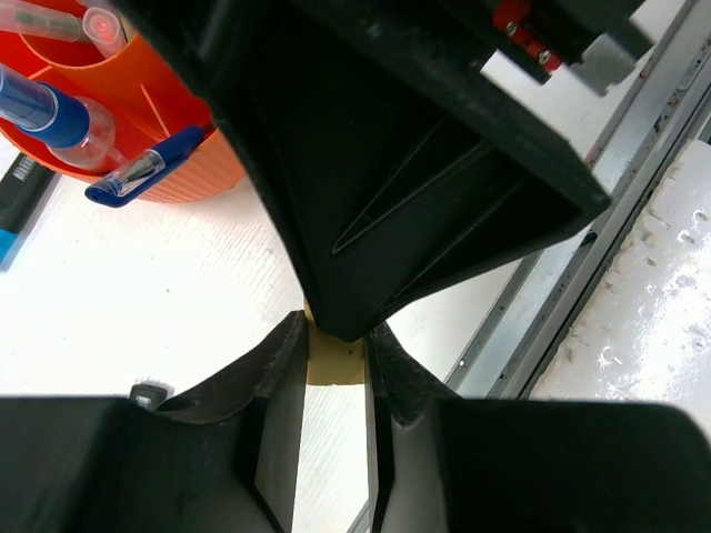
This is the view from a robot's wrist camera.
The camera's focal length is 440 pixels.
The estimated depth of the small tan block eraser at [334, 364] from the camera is 14.3 centimeters.
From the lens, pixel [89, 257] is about 30.1 centimeters away.
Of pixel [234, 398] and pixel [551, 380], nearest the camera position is pixel [234, 398].
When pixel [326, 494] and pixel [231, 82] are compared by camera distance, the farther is pixel [326, 494].
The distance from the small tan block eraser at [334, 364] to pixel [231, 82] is 9.9 centimeters.
